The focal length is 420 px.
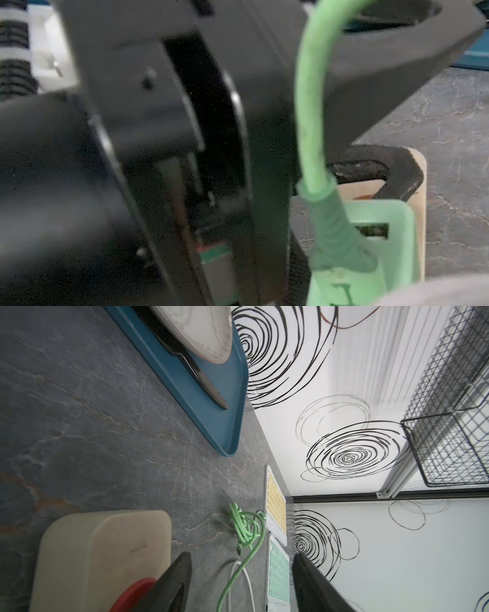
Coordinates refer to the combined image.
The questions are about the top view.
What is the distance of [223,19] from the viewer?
0.080m

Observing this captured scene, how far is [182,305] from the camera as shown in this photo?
9.7cm

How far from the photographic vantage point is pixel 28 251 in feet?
0.291

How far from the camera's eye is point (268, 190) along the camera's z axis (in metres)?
0.079

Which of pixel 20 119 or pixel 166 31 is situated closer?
pixel 166 31

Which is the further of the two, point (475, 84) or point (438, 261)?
point (475, 84)

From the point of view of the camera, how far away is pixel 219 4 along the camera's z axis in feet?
0.272

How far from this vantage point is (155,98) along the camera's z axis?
6.8 cm

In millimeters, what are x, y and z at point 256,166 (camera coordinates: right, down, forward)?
(3, 2, 74)

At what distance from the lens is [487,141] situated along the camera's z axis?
20.7 centimetres

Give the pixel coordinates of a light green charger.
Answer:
(386,254)

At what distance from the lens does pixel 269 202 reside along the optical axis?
0.266 feet

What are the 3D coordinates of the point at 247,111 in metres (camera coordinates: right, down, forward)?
(0.001, -0.006, 0.068)

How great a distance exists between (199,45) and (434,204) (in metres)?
0.158

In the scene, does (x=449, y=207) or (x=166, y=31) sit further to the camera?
(x=449, y=207)

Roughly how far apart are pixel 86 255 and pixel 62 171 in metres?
0.016

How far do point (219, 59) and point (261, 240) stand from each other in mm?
35

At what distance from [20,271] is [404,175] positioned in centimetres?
12.3

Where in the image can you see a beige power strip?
(422, 205)

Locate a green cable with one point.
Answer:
[315,79]
